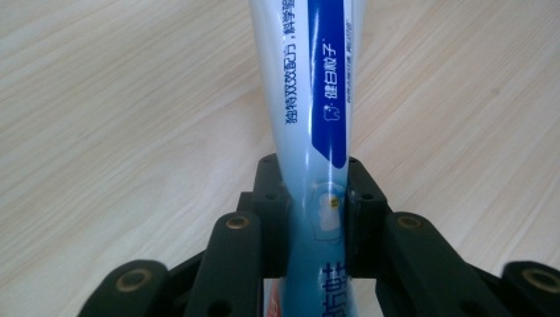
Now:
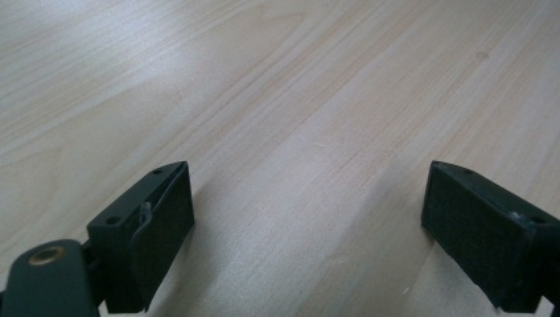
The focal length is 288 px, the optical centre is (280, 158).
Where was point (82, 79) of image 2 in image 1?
[206, 82]
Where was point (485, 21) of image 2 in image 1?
[505, 59]
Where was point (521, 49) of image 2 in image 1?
[522, 89]
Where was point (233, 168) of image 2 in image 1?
hidden
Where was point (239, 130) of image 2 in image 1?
hidden
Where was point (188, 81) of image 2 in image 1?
hidden
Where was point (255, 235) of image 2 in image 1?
hidden
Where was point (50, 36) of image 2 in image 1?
[171, 35]
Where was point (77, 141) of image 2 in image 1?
[214, 136]
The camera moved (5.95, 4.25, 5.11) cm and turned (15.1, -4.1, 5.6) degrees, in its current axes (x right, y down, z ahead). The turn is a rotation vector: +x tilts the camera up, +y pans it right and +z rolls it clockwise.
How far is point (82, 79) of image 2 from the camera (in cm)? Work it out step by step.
Match in image 1: (206, 82)
Lens distortion: small
Corrected for the turn = (206, 82) rotated by (-15.1, 4.1, -5.6) degrees = (226, 166)
Shift in x = 226 − 82 = 144 px
Pixels from centre = 226 − 280 = -54 px
Depth = (focal length × move right − pixels from centre × move ahead) / shift = (288 × 5.95 − (-54) × 5.11) / 144 = (1713.6 − (-275.94)) / 144 = 1989.54 / 144 = 13.8 cm
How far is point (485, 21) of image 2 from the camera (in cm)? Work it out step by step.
Match in image 1: (505, 59)
Lens distortion: small
Corrected for the turn = (505, 59) rotated by (-15.1, 4.1, -5.6) degrees = (517, 113)
Shift in y = 113 − 21 = 92 px
Pixels from centre = 113 − 158 = -45 px
Depth = (focal length × move down − pixels from centre × move ahead) / shift = (288 × 4.25 − (-45) × 5.11) / 92 = (1224 − (-229.95)) / 92 = 1453.95 / 92 = 15.8 cm
